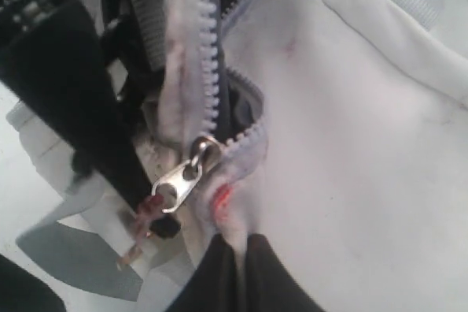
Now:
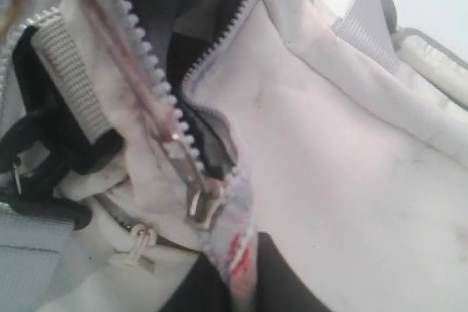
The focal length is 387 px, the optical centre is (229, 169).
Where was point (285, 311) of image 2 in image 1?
on the gripper
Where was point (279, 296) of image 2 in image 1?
on the gripper
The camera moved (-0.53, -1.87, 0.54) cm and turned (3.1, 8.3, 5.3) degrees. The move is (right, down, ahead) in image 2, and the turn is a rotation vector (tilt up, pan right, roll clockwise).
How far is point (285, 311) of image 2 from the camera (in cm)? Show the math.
Match in image 1: it moves with the camera, so can't triangulate
Depth ~ 7.7 cm
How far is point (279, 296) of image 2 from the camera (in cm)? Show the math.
Match in image 1: it moves with the camera, so can't triangulate
Depth ~ 8.2 cm
